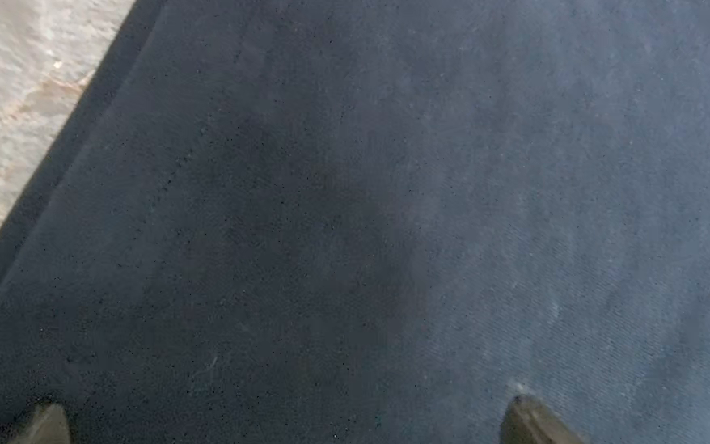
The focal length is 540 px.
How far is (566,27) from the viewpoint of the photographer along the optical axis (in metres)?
0.149

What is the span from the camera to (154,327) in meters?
0.102

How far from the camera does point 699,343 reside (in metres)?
0.167

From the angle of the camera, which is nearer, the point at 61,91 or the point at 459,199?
the point at 61,91

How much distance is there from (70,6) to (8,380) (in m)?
0.066

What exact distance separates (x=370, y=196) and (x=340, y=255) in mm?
14

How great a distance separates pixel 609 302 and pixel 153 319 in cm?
11.4

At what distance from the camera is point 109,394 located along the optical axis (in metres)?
0.099

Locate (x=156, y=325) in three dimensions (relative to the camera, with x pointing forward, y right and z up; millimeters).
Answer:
(102, -38, -18)

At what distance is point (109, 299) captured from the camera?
0.324 feet

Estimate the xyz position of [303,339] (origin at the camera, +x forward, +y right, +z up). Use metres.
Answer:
(0.115, -0.011, -0.022)

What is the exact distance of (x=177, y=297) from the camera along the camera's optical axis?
0.339 ft

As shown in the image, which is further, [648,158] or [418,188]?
[648,158]

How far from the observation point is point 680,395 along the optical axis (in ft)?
0.534

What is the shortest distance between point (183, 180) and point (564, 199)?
3.81 inches

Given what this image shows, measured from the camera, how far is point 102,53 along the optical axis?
0.326 ft

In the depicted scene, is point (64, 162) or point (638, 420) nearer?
point (64, 162)

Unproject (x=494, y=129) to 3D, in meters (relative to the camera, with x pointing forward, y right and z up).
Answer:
(0.139, 0.034, 0.022)

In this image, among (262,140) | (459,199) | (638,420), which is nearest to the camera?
(262,140)

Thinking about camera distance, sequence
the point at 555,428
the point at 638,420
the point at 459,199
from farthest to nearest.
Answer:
the point at 638,420 > the point at 459,199 > the point at 555,428

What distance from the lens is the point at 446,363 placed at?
131mm

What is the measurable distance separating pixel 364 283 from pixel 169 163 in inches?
1.89

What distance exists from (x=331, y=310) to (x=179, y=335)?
3.2 centimetres
